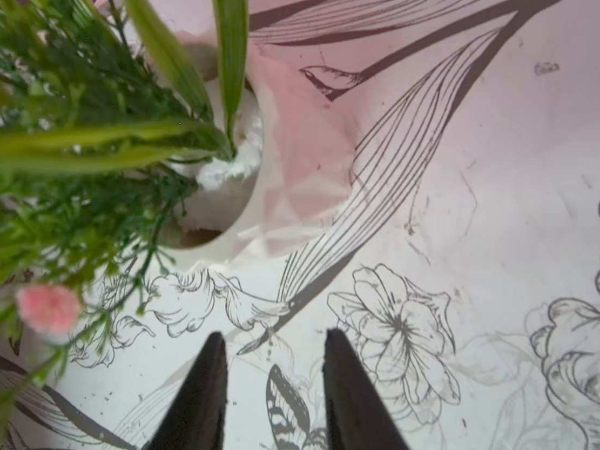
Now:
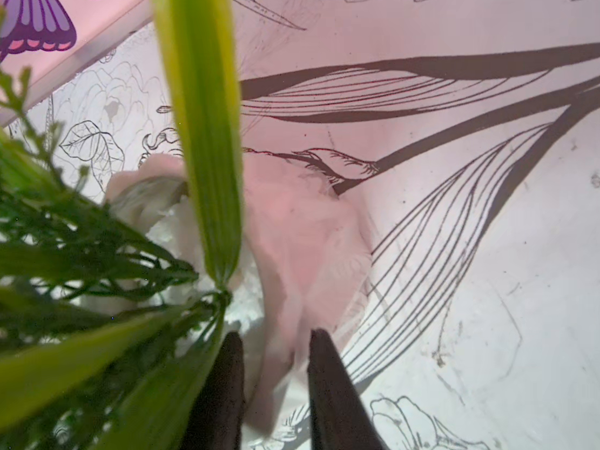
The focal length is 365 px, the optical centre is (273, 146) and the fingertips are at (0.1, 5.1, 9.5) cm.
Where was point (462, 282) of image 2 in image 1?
[430, 164]
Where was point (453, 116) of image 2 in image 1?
[424, 29]
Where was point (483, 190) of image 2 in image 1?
[447, 87]
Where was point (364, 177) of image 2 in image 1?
[350, 86]
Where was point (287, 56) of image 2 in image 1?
out of view
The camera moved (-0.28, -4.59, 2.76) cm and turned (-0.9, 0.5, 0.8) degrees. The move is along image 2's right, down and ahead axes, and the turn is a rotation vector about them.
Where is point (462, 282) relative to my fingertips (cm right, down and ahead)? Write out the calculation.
Match in image 1: (430, 164)
Lens distortion: small
Without the rotation = (430, 164) rotated by (0.9, -0.5, -0.8) degrees = (426, 156)
Shift in y = 156 - 282 = -126 px
Pixels from centre = 156 - 146 = 10 px
Depth = (focal length × move down - pixels from centre × move ahead) / shift = (365 × (-4.59) - 10 × 2.76) / (-126) = (-1675.35 - 27.6) / (-126) = -1702.95 / (-126) = 13.5 cm
Right of the camera ≈ 7.0 cm
Down from the camera ≈ 4.7 cm
Offset = (right, down, depth) - fingertips = (7.0, 4.7, 13.5) - (0.1, 5.1, 9.5) = (6.9, -0.4, 4.0) cm
Is that point where the fingertips would close? no
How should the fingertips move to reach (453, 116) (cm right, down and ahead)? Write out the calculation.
Match in image 1: (424, 29)
Lens distortion: small
Without the rotation = (424, 29) rotated by (0.9, -0.5, -0.8) degrees = (419, 21)
Shift in y = 21 - 116 = -95 px
Pixels from centre = 21 - 146 = -125 px
Depth = (focal length × move down - pixels from centre × move ahead) / shift = (365 × (-4.59) - (-125) × 2.76) / (-95) = (-1675.35 - (-345)) / (-95) = -1330.35 / (-95) = 14.0 cm
Right of the camera = (x - centre x) × depth / focal length = (453 - 273) × 14.0 / 365 = 6.9 cm
Down from the camera = (y - centre y) × depth / focal length = (116 - 146) × 14.0 / 365 = -1.2 cm
Offset = (right, down, depth) - fingertips = (6.9, -1.2, 14.0) - (0.1, 5.1, 9.5) = (6.8, -6.3, 4.5) cm
Is that point where the fingertips would close? no
